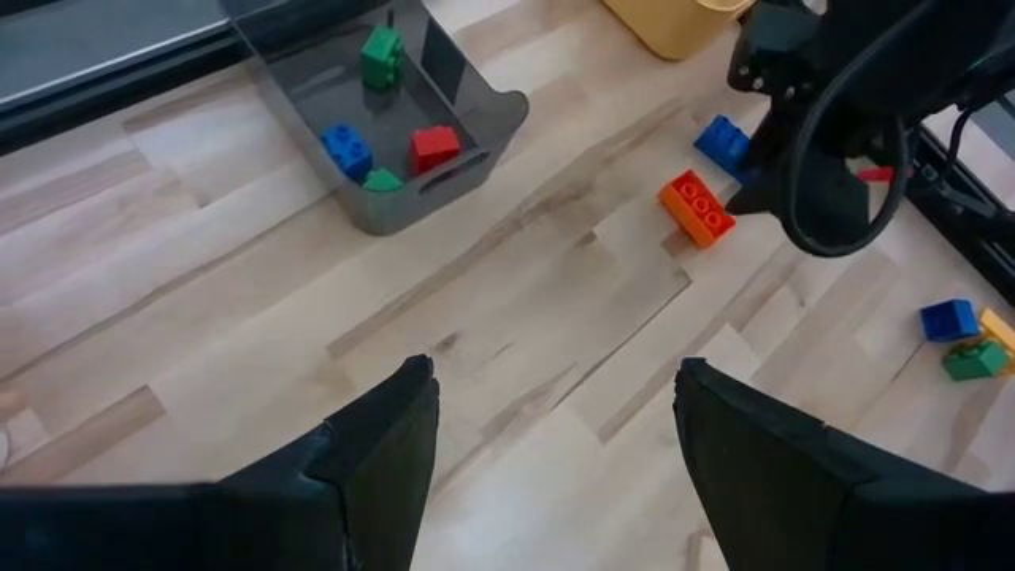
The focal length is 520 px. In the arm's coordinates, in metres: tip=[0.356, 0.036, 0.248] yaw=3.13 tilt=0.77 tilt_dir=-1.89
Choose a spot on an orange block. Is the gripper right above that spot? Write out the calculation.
Orange block: at (689, 200)
Spot straight below the gripper: (422, 457)
Offset right in the picture ≈ 0.211 m
Offset up in the picture ≈ 0.211 m
Picture right, in the arm's axes = (cos(yaw), sin(yaw)) = (cos(3.13), sin(3.13)) = (-1.000, 0.012)
Picture up, in the arm's axes = (-sin(yaw), cos(yaw)) = (-0.012, -1.000)
Move = offset right × picture right + offset up × picture up = 0.211 × (-1.000, 0.012) + 0.211 × (-0.012, -1.000) = (-0.214, -0.208) m
New position = tip + move = (0.356, 0.036) + (-0.214, -0.208) = (0.142, -0.172) m
Length of the move = √((-0.214)² + (-0.208)²) = 0.298 m
Lined up (within 0.02 m)? 0.298 ≥ 0.02, so no
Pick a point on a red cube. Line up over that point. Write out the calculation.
Red cube: at (435, 148)
Spot straight below the gripper: (422, 457)
Offset right in the picture ≈ -0.008 m (as if seen from straight overhead; perspective puts the point's pixel right of the landing spot)
Offset up in the picture ≈ 0.214 m
Picture right, in the arm's axes = (cos(yaw), sin(yaw)) = (cos(3.13), sin(3.13)) = (-1.000, 0.012)
Picture up, in the arm's axes = (-sin(yaw), cos(yaw)) = (-0.012, -1.000)
Move = offset right × picture right + offset up × picture up = -0.008 × (-1.000, 0.012) + 0.214 × (-0.012, -1.000) = (0.005, -0.214) m
New position = tip + move = (0.356, 0.036) + (0.005, -0.214) = (0.361, -0.178) m
Length of the move = √(0.005² + (-0.214)²) = 0.214 m
Lined up already (within 0.02 m)? 0.214 ≥ 0.02, so no
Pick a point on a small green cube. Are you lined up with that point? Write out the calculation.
Small green cube: at (383, 48)
Spot straight below the gripper: (422, 457)
Offset right in the picture ≈ -0.053 m
Offset up in the picture ≈ 0.295 m
Picture right, in the arm's axes = (cos(yaw), sin(yaw)) = (cos(3.13), sin(3.13)) = (-1.000, 0.012)
Picture up, in the arm's axes = (-sin(yaw), cos(yaw)) = (-0.012, -1.000)
Move = offset right × picture right + offset up × picture up = -0.053 × (-1.000, 0.012) + 0.295 × (-0.012, -1.000) = (0.049, -0.296) m
New position = tip + move = (0.356, 0.036) + (0.049, -0.296) = (0.405, -0.260) m
Length of the move = √(0.049² + (-0.296)²) = 0.300 m
Lined up (within 0.02 m)? 0.300 ≥ 0.02, so no
